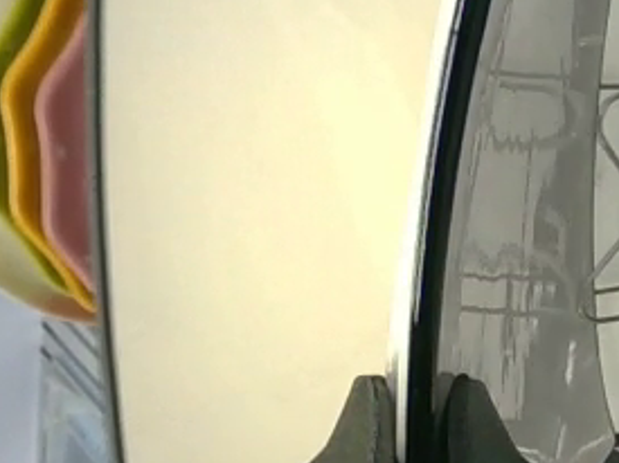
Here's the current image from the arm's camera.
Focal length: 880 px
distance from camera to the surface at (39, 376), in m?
0.894 metres
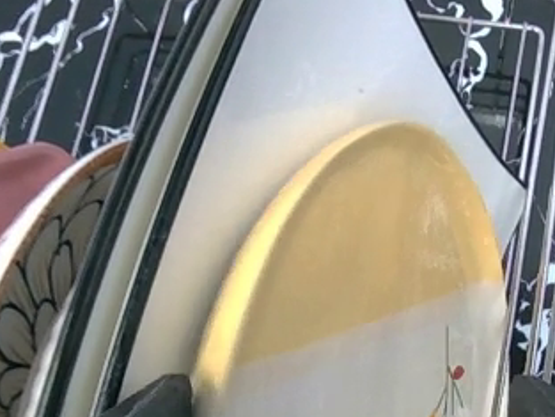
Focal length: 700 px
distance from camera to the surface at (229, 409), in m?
0.159 metres
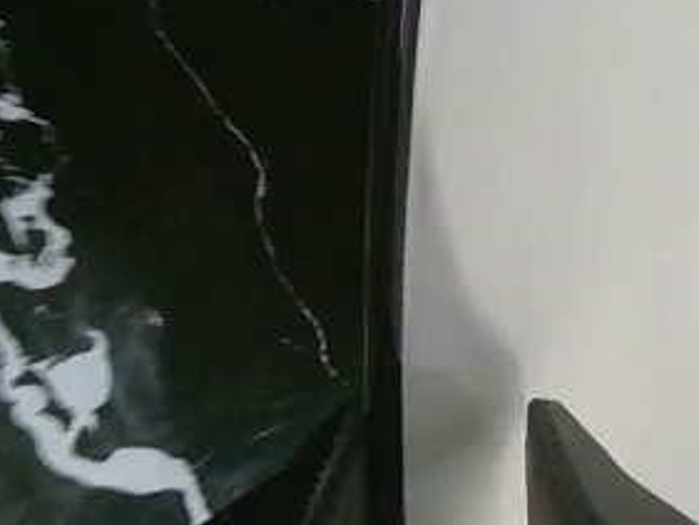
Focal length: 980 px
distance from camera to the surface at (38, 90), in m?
0.198 metres
